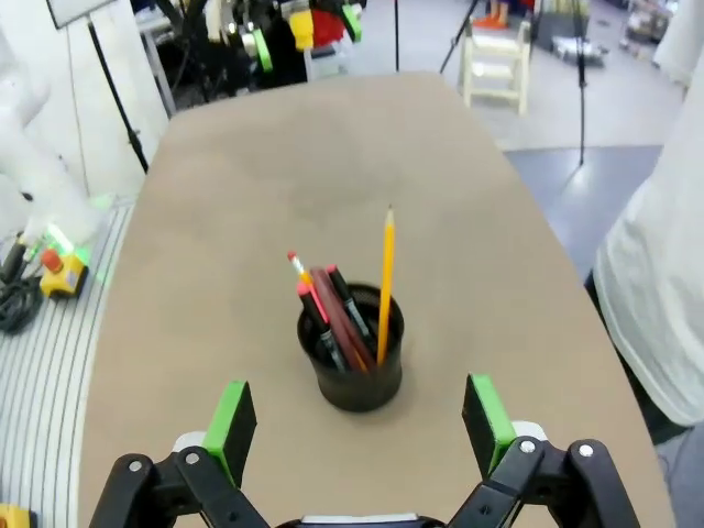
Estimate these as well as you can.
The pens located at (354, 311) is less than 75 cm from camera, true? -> yes
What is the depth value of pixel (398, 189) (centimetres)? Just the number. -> 55
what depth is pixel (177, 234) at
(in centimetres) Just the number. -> 54
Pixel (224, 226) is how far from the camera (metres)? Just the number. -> 0.54
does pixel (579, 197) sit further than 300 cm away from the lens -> no
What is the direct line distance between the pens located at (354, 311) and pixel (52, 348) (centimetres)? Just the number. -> 63
